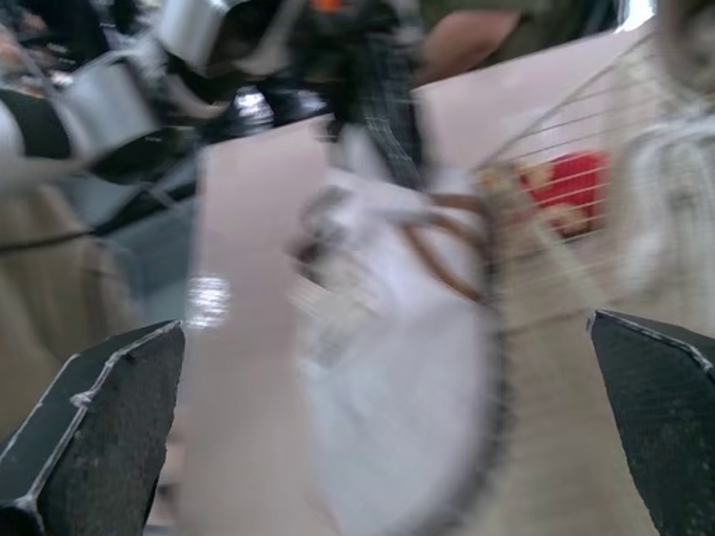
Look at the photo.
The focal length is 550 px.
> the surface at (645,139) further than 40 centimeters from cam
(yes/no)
no
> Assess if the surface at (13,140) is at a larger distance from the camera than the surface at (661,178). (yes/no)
yes
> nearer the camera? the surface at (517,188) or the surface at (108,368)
surface at (108,368)
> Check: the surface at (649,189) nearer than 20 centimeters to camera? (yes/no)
no
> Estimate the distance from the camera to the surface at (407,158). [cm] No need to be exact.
22
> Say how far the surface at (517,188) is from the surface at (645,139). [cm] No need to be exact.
19
